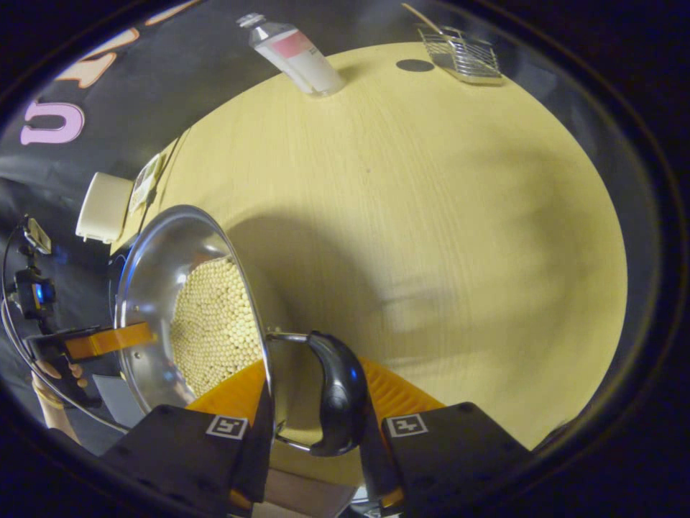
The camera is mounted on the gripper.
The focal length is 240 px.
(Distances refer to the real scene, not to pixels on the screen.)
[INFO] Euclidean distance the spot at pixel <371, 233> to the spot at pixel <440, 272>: 7 centimetres
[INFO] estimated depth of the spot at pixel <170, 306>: 23 centimetres
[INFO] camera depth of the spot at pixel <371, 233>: 19 centimetres
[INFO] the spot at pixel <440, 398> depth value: 15 centimetres
